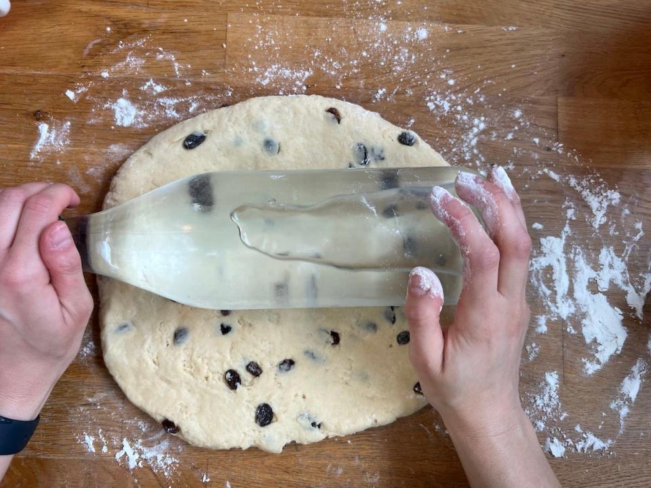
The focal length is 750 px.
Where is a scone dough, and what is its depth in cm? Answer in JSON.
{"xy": [280, 342], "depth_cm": 45.6}
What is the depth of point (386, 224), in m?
0.399
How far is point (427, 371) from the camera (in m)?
0.404
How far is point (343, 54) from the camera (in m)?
0.503
